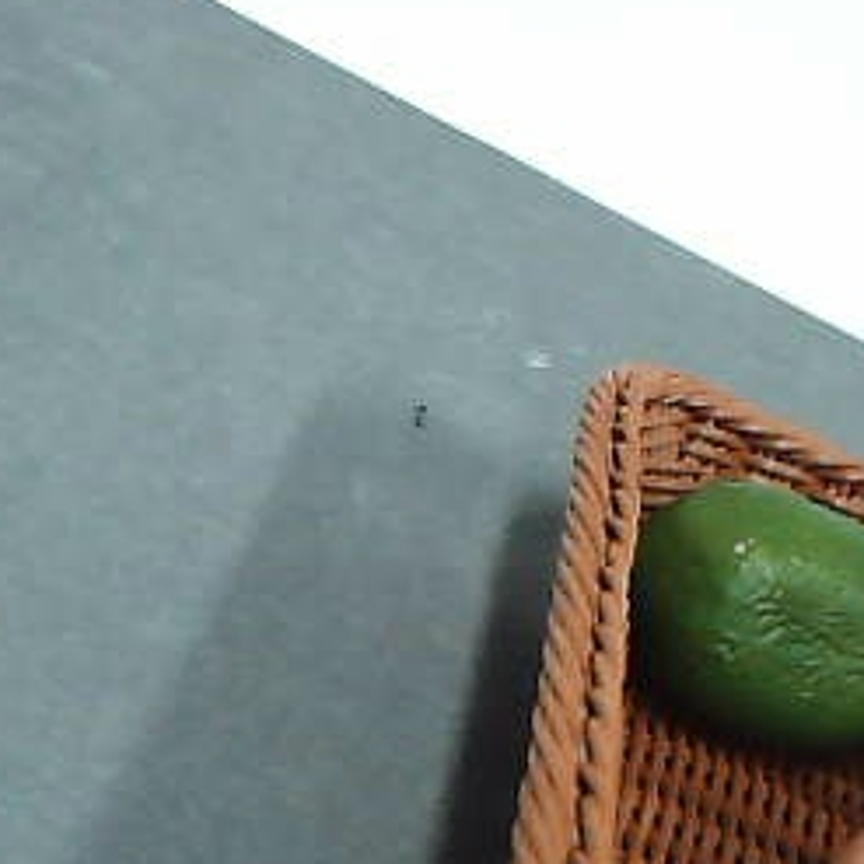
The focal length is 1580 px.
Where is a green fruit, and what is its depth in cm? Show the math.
Location: (785, 624)
Edge pixels: (744, 736), (821, 504)
Apparent span = sqrt((821 - 744)**2 + (736 - 504)**2) = 244 px
True span ~ 5.6 cm
Depth = focal length * true span / apparent span = 1580 * 5.6 / 244 = 36.3 cm
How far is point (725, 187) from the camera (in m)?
0.714
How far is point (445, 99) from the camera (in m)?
0.709
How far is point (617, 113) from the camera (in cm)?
70.3
